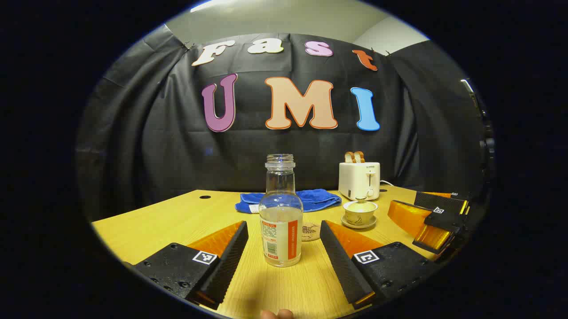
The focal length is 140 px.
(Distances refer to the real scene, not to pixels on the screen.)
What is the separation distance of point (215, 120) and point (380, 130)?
2.764ft

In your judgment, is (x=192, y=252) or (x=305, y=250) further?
(x=305, y=250)

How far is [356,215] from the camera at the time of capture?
0.263 metres

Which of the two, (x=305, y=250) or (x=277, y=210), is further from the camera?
(x=305, y=250)

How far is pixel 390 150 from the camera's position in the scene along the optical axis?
62.9cm

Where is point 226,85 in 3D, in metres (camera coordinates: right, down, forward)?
(-0.240, -0.366, 0.479)

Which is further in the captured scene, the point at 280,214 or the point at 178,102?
the point at 178,102

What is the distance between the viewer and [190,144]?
1.973ft

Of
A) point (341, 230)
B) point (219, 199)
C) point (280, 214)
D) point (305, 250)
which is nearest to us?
point (341, 230)

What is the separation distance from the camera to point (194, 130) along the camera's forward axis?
1.955 feet

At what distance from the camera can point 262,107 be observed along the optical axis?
1.928 ft

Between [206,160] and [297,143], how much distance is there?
443 mm

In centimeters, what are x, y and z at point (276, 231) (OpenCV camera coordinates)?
(-0.9, 9.9, 15.8)

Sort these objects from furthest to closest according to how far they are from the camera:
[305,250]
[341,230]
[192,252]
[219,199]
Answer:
[219,199]
[305,250]
[341,230]
[192,252]

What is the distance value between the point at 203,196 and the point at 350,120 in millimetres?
807

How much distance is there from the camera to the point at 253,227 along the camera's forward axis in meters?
0.316

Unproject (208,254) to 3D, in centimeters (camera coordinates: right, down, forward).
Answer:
(-4.9, 7.0, 6.4)

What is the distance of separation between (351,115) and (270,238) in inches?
27.14

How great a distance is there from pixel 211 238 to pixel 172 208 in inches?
17.74

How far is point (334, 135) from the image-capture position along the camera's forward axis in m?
0.617

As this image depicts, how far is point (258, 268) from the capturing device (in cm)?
16.2

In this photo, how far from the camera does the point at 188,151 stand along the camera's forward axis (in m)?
0.604

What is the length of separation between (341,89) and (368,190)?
56.8cm
